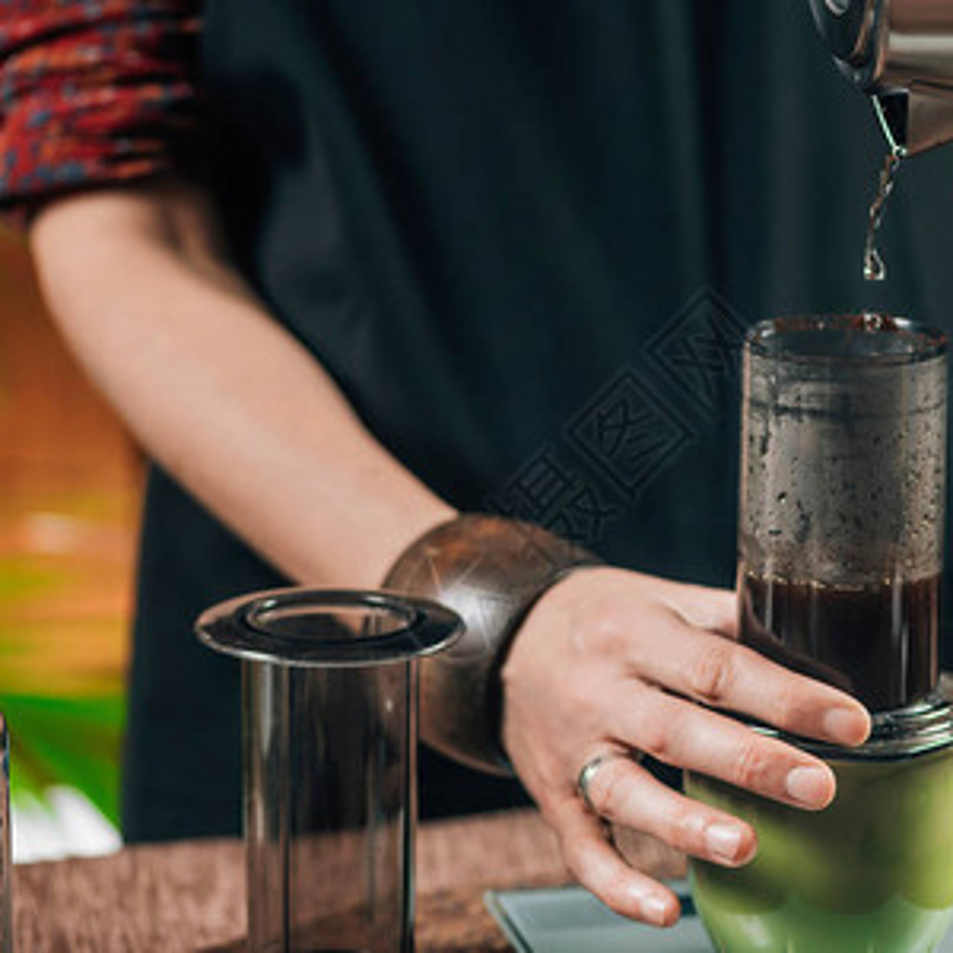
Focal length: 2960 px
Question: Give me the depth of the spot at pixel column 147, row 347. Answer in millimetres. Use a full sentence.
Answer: Along the camera's viewing axis, the spot at pixel column 147, row 347 is 1296 millimetres out.

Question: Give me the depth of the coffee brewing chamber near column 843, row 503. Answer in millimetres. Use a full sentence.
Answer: Along the camera's viewing axis, the coffee brewing chamber near column 843, row 503 is 978 millimetres out.

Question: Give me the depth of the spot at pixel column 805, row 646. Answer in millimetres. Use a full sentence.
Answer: Along the camera's viewing axis, the spot at pixel column 805, row 646 is 996 millimetres out.

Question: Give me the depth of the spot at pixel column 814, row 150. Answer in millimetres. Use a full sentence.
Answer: Along the camera's viewing axis, the spot at pixel column 814, row 150 is 1447 millimetres out.

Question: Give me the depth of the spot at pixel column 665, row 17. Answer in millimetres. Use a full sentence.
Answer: Along the camera's viewing axis, the spot at pixel column 665, row 17 is 1387 millimetres out.

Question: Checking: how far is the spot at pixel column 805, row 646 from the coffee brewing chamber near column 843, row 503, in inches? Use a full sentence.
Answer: As the crow flies, the spot at pixel column 805, row 646 to the coffee brewing chamber near column 843, row 503 is 2.1 inches.

